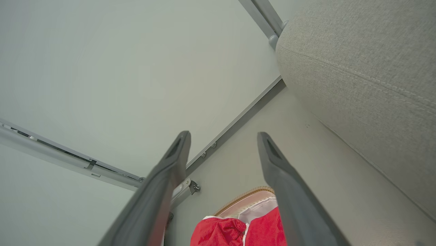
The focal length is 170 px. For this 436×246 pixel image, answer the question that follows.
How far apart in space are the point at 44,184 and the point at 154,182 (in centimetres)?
82.0

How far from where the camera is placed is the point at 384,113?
0.606 feet

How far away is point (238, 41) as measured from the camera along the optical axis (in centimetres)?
64.1

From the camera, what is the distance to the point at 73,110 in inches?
26.61

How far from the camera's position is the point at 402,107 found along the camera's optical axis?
0.165m

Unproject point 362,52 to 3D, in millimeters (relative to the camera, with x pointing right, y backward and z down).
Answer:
(184, -205, -88)

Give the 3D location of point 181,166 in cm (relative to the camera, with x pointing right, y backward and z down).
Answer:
(-1.9, -9.0, 2.4)

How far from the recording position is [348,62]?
0.726 feet

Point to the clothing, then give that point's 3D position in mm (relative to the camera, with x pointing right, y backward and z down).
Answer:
(235,232), at (48, -456, 302)

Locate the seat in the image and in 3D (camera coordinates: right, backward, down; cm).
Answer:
(367,75), at (18.3, -19.8, -5.7)

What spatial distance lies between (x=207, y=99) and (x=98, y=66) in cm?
43.2

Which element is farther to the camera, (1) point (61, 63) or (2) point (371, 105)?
(1) point (61, 63)

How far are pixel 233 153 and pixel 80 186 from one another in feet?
2.199

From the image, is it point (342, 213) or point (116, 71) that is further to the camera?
point (116, 71)

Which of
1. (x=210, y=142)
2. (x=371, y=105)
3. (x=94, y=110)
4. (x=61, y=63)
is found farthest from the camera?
(x=210, y=142)

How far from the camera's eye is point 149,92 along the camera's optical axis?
694 millimetres

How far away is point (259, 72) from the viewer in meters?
0.718

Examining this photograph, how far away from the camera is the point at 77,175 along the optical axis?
2.253 feet

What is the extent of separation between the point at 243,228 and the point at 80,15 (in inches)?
32.56
